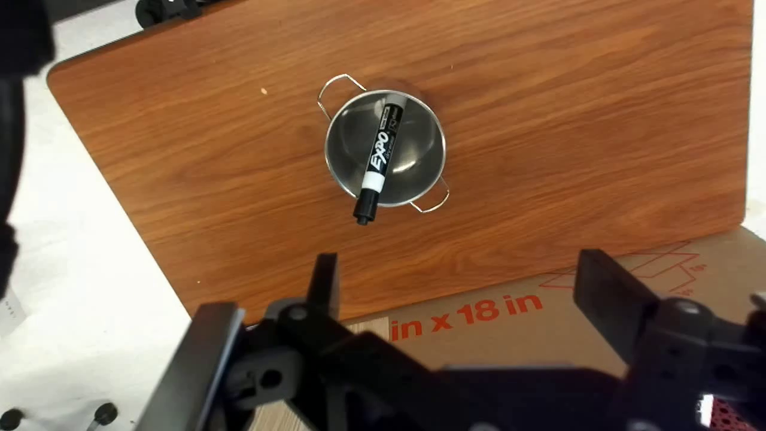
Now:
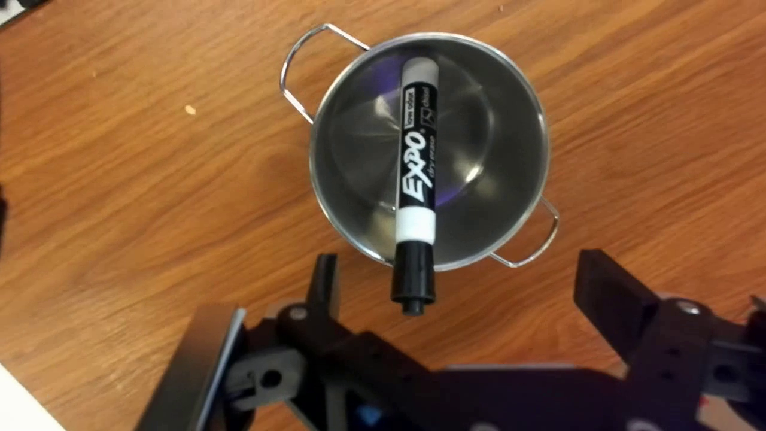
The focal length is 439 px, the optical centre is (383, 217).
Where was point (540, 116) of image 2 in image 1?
[443, 140]
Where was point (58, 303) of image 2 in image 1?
[167, 185]
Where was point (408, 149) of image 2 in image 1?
[378, 141]
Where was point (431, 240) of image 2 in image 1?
[379, 190]
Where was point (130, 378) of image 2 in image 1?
[199, 238]
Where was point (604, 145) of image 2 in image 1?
[500, 155]
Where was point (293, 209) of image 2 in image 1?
[312, 158]
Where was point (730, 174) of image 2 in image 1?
[574, 186]
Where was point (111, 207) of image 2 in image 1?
[208, 136]
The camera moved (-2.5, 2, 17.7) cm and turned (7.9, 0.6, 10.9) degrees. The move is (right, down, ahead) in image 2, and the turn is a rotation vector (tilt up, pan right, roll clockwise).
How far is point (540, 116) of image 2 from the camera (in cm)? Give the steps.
In image 1: (443, 140)
Lens distortion: small
With the camera's turn undone = (443, 140) rotated by (-7.9, -0.6, -10.9) degrees = (428, 192)
Parallax in x = 428 - 540 = -112 px
Pixels from centre = 428 - 383 = 45 px
Depth = (focal length * move right - pixels from centre * move ahead) / parallax = (439 * (-2.5) - 45 * 17.7) / (-112) = (-1097.5 - 796.5) / (-112) = -1894 / (-112) = 16.9 cm
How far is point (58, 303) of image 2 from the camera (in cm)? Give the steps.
In image 1: (167, 185)
Lens distortion: small
With the camera's turn undone = (167, 185) rotated by (-7.9, -0.6, -10.9) degrees = (164, 288)
Parallax in x = 164 - 58 = 106 px
Pixels from centre = 164 - 383 = -219 px
Depth = (focal length * move right - pixels from centre * move ahead) / parallax = (439 * (-2.5) - (-219) * 17.7) / 106 = (-1097.5 - (-3876.3)) / 106 = 2778.8 / 106 = 26.2 cm
